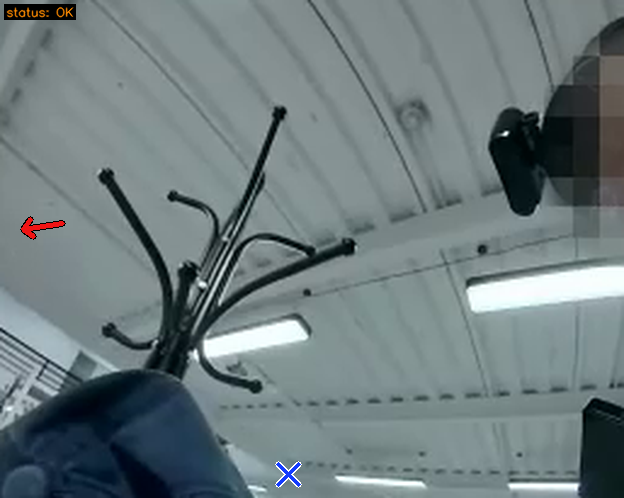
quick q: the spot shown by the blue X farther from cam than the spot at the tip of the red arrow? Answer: yes
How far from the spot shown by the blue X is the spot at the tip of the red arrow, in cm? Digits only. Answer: 438
